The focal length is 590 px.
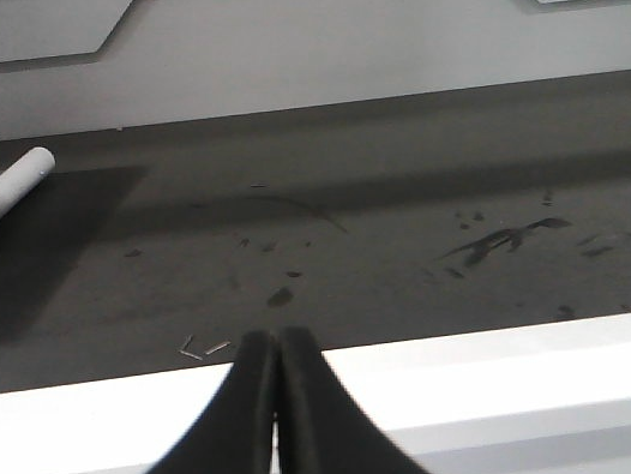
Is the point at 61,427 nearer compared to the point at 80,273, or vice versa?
the point at 61,427

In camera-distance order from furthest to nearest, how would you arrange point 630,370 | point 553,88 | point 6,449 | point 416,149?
point 553,88
point 416,149
point 630,370
point 6,449

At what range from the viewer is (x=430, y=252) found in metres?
0.497

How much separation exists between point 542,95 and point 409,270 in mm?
607

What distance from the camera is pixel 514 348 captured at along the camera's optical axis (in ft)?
1.124

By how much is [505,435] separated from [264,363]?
0.254 m

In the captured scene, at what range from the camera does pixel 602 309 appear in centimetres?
41.1

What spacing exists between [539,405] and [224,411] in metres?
0.268

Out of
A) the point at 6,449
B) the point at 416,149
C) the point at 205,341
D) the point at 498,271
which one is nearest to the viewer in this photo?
the point at 6,449

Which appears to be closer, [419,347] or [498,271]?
[419,347]

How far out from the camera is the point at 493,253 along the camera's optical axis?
488mm

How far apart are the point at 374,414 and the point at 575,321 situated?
172 mm

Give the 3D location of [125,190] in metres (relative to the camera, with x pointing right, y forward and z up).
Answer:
(-0.229, 0.695, 0.056)

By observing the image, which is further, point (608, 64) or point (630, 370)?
point (608, 64)

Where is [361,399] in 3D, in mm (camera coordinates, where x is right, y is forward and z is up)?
(24, 315, -85)

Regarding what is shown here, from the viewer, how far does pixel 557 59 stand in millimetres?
1042

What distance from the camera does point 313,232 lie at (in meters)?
0.550

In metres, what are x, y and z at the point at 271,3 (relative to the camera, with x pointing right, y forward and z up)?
(-0.070, 0.931, 0.375)

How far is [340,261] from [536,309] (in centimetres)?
15.5

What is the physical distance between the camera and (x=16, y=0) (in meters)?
0.862

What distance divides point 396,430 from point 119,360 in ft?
0.627

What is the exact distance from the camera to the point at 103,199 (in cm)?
66.9

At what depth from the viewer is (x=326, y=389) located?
0.091 meters
